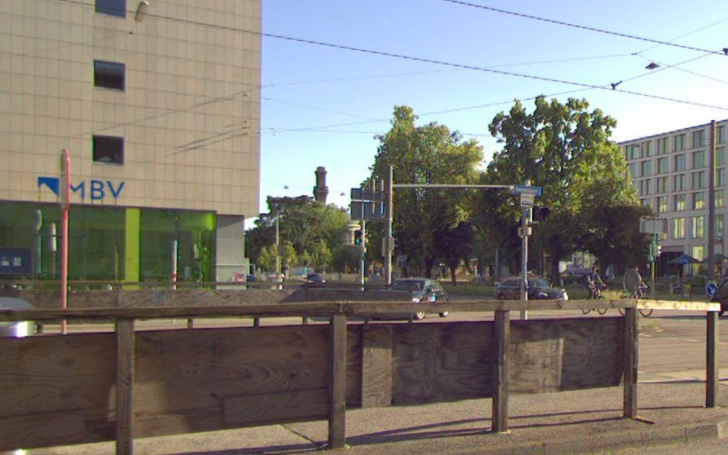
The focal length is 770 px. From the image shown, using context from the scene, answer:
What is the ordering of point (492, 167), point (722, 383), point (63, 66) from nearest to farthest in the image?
point (722, 383) → point (63, 66) → point (492, 167)

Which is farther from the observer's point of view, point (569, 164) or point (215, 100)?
point (569, 164)

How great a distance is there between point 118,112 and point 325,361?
3517cm

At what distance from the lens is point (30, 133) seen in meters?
37.4

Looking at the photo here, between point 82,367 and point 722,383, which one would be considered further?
point 722,383

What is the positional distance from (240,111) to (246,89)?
1.14 metres

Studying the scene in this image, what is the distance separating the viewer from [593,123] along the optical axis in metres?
67.2

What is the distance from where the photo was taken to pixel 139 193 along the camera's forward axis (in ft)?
128

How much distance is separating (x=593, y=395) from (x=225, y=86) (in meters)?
34.8

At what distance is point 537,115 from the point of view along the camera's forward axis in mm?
67344

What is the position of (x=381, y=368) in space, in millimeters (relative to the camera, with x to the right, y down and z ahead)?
(153, 1046, 6006)

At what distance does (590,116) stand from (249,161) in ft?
122

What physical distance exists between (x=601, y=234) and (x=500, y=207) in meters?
12.6

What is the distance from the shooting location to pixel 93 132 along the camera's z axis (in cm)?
4169

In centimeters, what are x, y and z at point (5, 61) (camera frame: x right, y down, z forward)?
(-1525, -687, 3725)

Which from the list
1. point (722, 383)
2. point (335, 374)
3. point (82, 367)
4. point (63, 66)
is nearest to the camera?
point (82, 367)

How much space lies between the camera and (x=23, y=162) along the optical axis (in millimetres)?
37280

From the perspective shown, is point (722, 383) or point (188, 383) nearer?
point (188, 383)

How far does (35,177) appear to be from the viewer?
33.6m

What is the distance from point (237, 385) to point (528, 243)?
66.6m

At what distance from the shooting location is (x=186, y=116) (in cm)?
3975

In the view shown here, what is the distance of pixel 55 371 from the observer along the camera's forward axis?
17.2ft

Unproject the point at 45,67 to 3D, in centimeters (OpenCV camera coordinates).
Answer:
(-1385, -678, 3773)
